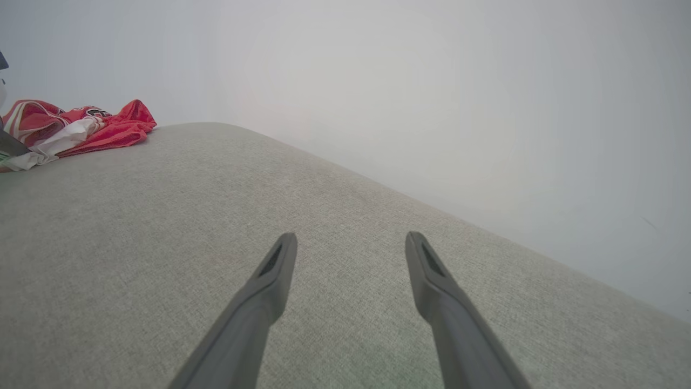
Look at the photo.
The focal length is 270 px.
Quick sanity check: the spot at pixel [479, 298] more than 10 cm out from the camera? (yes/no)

yes

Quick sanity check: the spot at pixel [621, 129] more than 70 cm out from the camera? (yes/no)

no

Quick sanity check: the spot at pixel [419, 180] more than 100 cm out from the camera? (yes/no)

no

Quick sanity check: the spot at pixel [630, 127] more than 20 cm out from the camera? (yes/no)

yes

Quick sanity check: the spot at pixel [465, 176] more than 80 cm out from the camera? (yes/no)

no

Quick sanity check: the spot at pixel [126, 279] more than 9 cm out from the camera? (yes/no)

yes

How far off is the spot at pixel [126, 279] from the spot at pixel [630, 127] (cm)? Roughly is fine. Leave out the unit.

50

